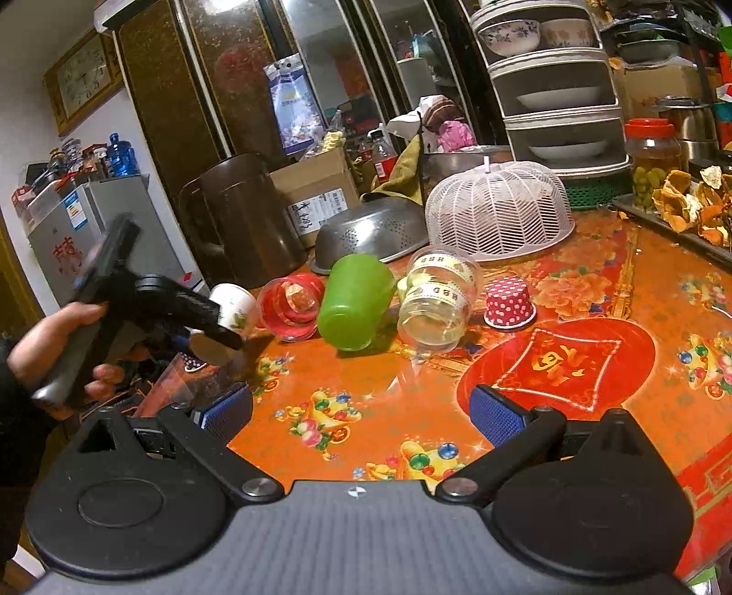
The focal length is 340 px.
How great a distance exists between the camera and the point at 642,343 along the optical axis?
0.662 feet

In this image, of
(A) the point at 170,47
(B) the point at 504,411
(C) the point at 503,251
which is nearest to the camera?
(B) the point at 504,411

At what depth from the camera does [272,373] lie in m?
0.36

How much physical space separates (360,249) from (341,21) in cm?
102.9

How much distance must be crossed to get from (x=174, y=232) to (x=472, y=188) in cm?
181.4

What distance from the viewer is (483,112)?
1079 millimetres

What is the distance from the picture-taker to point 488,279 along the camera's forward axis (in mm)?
379

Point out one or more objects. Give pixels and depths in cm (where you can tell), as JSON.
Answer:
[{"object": "red cup", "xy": [290, 304], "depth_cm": 40.7}, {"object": "green cup", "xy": [355, 304], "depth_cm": 31.2}, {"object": "orange patterned tabletop", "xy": [595, 283], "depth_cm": 29.2}, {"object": "clear jar", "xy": [437, 304]}]

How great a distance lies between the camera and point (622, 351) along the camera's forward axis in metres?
0.21

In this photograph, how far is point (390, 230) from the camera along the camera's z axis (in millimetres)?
549

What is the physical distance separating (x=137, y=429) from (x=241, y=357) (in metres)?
0.35

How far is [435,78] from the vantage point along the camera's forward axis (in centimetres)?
103.4

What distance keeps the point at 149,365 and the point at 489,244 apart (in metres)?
1.12

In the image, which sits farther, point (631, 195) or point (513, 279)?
point (631, 195)

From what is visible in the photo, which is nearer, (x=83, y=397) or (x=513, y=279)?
(x=83, y=397)

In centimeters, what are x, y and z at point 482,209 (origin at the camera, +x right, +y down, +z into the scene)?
(14.9, -11.8, 38.6)

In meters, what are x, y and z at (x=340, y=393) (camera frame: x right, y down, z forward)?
(-0.017, 0.077, 0.292)

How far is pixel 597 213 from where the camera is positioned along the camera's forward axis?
0.43 m
